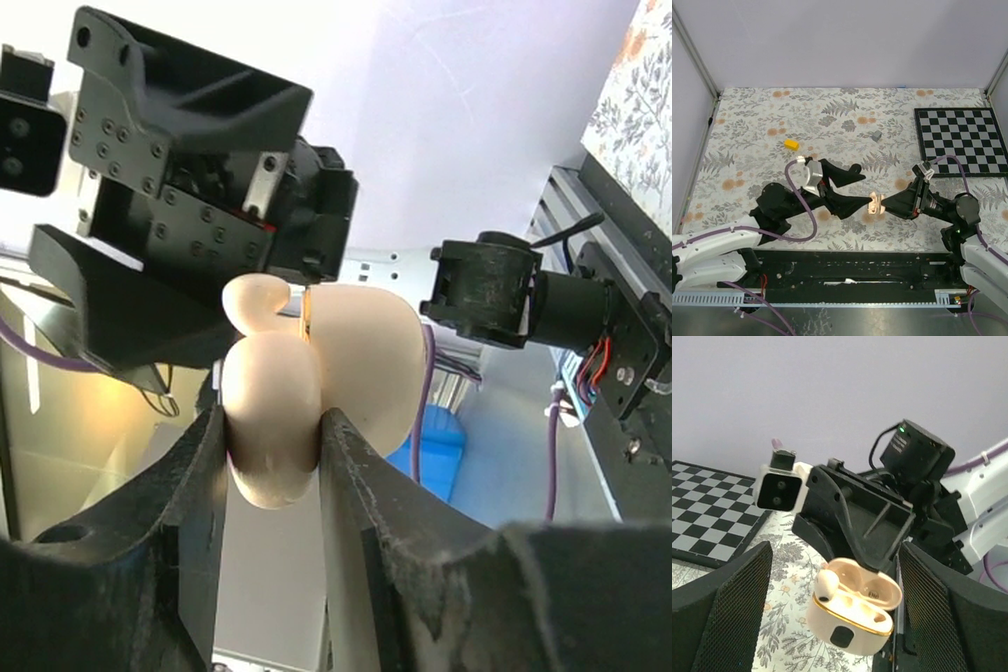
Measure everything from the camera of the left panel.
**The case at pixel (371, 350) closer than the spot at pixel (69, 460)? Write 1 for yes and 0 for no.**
1

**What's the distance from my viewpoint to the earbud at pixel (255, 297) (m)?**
Close to 0.143 meters.

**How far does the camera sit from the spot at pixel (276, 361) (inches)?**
Approximately 5.1 inches.

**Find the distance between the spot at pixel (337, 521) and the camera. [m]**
Looks like 0.092 meters.

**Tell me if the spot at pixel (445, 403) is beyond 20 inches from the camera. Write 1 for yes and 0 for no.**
1

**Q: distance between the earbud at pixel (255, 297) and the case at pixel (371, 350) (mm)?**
~30 millimeters

